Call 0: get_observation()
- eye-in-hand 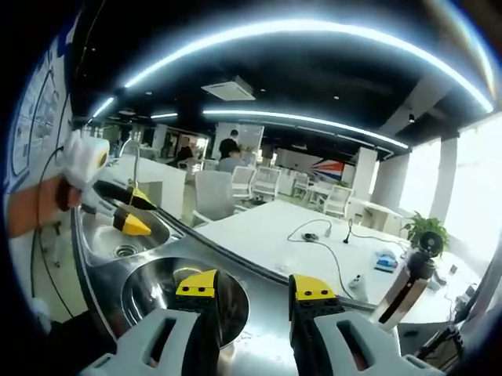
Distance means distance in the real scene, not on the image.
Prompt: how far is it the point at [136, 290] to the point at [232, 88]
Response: 3.6 m

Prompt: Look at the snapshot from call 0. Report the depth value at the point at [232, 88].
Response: 2.9 m

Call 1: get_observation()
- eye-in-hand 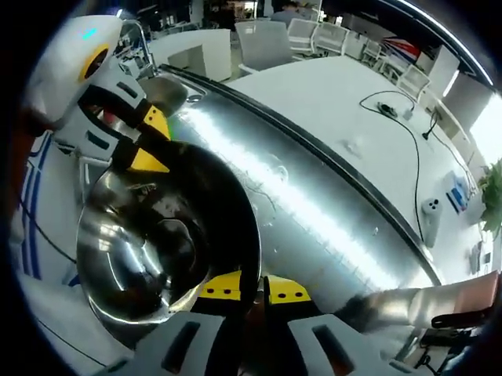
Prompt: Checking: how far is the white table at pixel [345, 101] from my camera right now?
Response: 0.4 m

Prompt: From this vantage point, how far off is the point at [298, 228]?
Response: 0.2 m

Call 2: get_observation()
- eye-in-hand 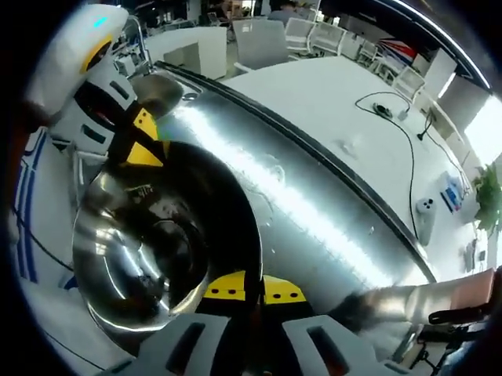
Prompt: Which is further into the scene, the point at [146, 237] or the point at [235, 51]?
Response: the point at [235, 51]

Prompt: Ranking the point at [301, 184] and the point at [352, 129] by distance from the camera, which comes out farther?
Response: the point at [352, 129]

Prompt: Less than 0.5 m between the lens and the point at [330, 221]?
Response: yep

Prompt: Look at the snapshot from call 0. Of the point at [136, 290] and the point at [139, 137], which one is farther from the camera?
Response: the point at [139, 137]

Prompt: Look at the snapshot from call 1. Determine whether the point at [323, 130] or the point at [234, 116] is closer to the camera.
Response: the point at [234, 116]

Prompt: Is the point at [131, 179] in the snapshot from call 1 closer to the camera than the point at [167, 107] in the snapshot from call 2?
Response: yep

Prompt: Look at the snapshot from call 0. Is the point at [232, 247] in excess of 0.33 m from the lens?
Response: yep

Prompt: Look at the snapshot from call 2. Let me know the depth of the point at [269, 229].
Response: 0.2 m

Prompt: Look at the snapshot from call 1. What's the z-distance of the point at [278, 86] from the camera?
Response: 0.4 m

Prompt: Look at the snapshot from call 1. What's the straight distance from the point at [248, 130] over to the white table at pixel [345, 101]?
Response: 0.4 m

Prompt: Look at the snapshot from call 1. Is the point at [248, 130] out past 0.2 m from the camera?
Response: yep

